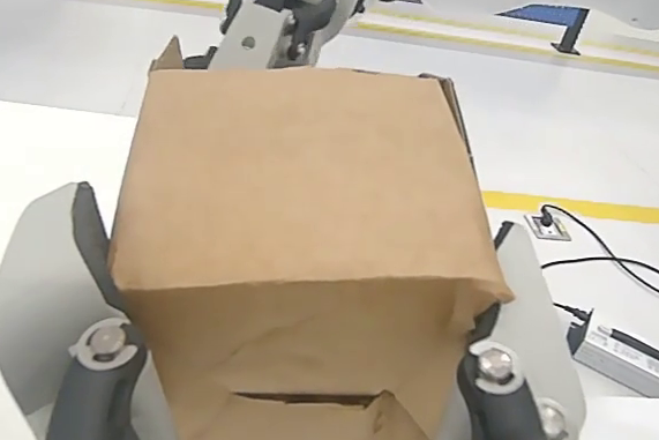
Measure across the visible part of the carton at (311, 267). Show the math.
Real size ≈ 7.1 cm
Edge pixels: (110, 267), (499, 267)
Size in pixels = 499 - 110 = 389 px
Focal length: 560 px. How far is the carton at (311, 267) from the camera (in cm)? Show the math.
Distance from the camera = focal length * real size / size in pixels = 560 * 7.1 / 389 = 10.2 cm
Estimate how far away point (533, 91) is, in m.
2.607
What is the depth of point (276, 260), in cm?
10.3
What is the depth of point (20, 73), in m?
1.977
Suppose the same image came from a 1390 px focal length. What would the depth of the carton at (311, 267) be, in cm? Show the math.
Distance from the camera = focal length * real size / size in pixels = 1390 * 7.1 / 389 = 25.4 cm
